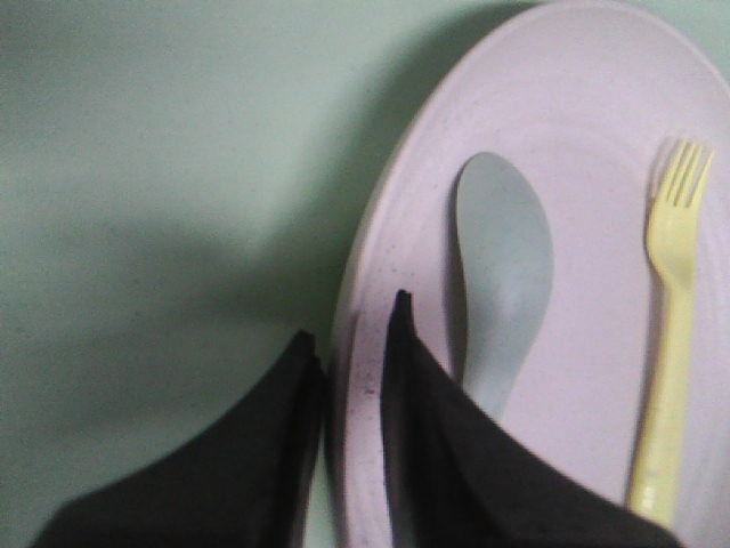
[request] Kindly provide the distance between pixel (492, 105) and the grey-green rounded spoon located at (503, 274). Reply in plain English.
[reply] roughly 0.051m
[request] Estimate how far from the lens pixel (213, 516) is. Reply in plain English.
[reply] The camera is 0.056m from pixel (213, 516).
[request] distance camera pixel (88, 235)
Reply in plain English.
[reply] Looks like 0.119m.
